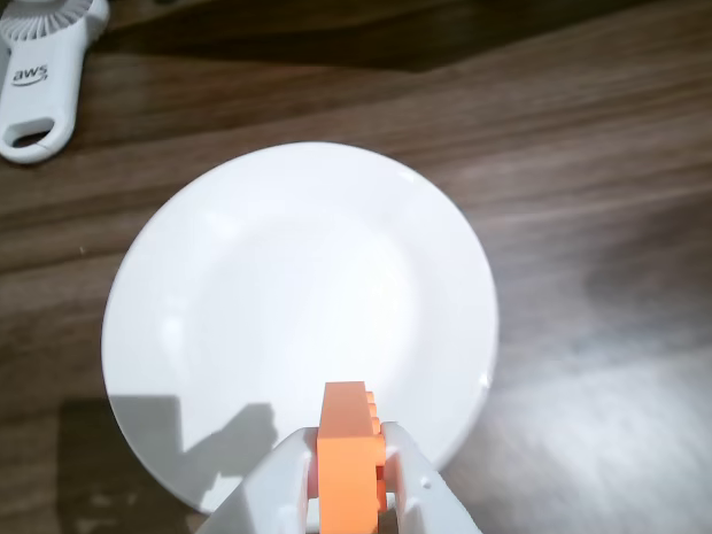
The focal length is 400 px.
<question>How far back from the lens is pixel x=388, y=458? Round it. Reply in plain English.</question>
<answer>Pixel x=388, y=458 lies at roughly 9 cm from the camera.</answer>
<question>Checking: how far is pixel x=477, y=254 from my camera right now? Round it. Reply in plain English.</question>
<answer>Seen from the camera, pixel x=477, y=254 lies at a depth of 20 cm.</answer>
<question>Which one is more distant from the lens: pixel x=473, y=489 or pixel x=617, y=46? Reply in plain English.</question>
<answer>Of pixel x=473, y=489 and pixel x=617, y=46, the one sitting further away is pixel x=617, y=46.</answer>
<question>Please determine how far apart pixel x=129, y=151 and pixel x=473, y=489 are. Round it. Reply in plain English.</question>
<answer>The real-world distance between pixel x=129, y=151 and pixel x=473, y=489 is approximately 28 cm.</answer>
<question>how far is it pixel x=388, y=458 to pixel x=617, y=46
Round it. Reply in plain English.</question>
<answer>The real-world distance between pixel x=388, y=458 and pixel x=617, y=46 is approximately 32 cm.</answer>
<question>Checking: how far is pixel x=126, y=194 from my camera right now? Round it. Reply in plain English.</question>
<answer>The distance between the lens and pixel x=126, y=194 is 24 cm.</answer>
